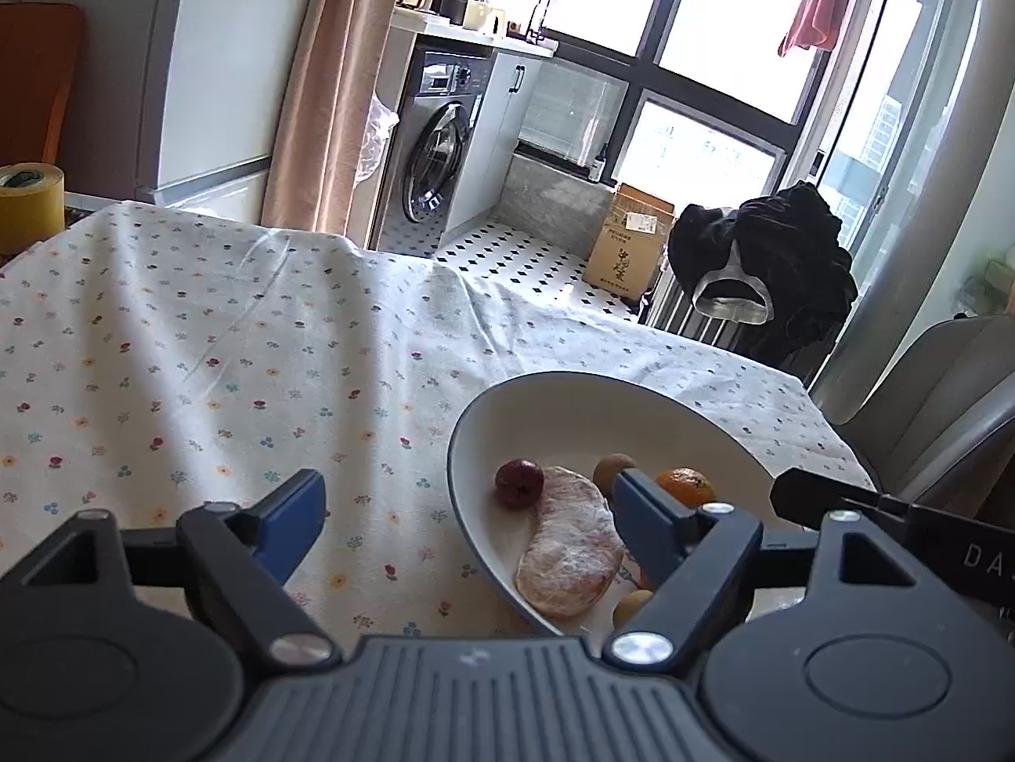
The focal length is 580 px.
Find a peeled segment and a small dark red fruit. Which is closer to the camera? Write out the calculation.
Peeled segment: at (571, 558), depth ≈ 25.0 cm
Small dark red fruit: at (518, 480), depth ≈ 28.3 cm
Compare the depths: 25.0 < 28.3
Closer to the camera: peeled segment
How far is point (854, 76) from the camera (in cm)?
169.6
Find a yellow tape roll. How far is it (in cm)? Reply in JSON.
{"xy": [18, 197], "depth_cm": 33.5}
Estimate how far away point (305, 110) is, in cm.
112.1
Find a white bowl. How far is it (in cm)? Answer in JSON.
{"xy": [571, 420], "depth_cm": 34.2}
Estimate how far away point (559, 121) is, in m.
2.799
